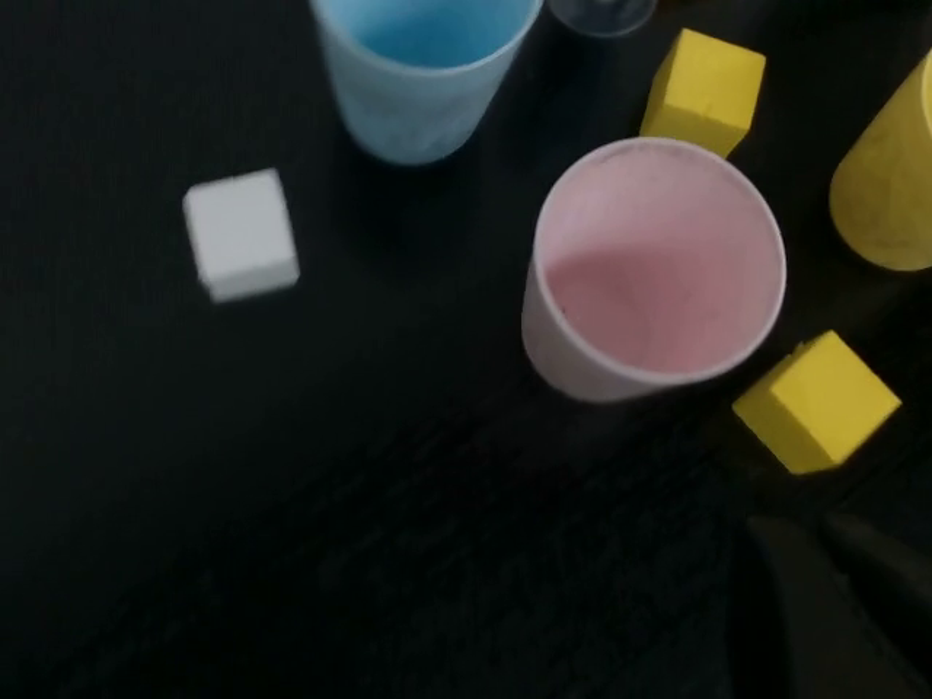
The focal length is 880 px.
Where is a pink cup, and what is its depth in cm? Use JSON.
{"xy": [654, 271], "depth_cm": 36.8}
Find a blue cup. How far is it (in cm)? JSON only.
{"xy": [418, 72], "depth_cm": 29.3}
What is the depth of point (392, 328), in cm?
37.0
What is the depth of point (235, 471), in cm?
34.5
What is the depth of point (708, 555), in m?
0.352
